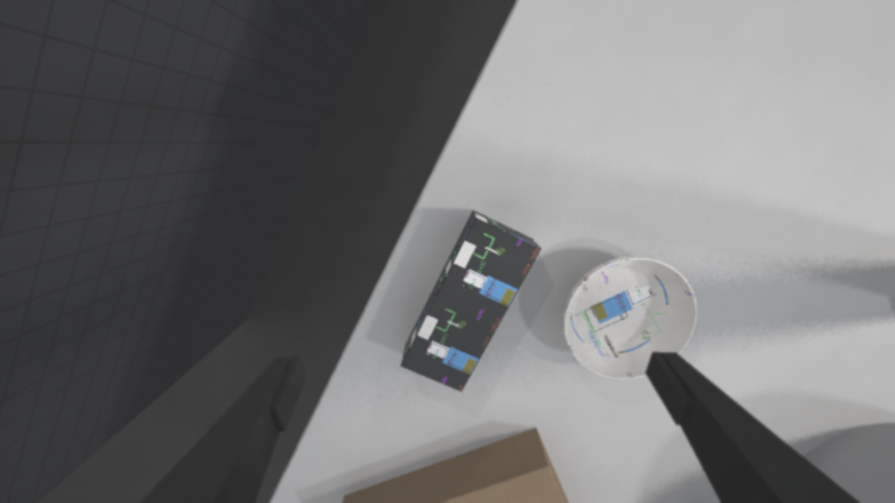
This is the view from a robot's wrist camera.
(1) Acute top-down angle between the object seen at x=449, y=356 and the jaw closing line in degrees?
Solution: 64°.
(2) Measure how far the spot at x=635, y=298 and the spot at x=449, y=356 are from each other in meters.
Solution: 0.17 m.
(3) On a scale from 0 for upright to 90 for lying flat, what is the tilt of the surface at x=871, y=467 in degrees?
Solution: 7°.
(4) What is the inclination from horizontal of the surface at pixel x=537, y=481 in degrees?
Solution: 0°.
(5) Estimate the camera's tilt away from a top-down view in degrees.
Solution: 15°.
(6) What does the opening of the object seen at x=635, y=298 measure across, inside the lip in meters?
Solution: 0.11 m.
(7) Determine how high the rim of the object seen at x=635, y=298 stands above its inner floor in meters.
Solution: 0.03 m.
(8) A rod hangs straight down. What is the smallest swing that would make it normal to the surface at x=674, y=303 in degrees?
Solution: 53°.
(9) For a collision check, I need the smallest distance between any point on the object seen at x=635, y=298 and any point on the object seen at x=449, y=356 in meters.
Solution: 0.04 m.
